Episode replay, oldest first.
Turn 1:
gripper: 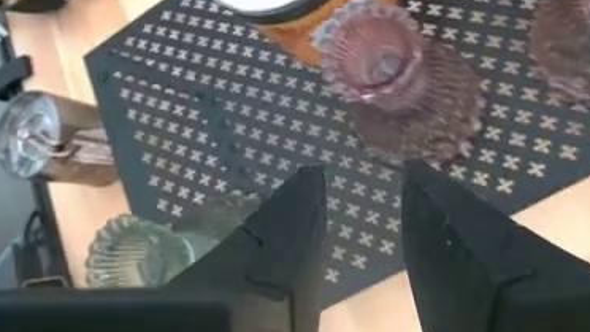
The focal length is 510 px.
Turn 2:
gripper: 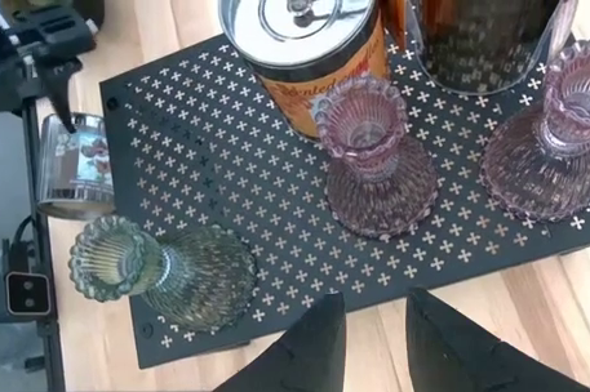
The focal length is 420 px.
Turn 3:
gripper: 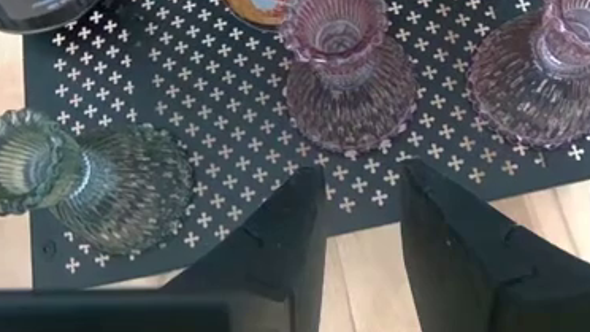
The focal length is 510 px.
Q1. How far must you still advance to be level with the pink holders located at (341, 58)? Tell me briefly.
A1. 81 mm along the approach axis.

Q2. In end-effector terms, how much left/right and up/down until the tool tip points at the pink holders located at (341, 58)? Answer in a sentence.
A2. Adjust 2 mm left and 3 mm up.

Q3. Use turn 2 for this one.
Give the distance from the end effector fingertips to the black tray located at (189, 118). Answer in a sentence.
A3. It's 242 mm.

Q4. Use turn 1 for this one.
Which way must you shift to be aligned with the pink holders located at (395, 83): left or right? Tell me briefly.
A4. Right, no doubt.

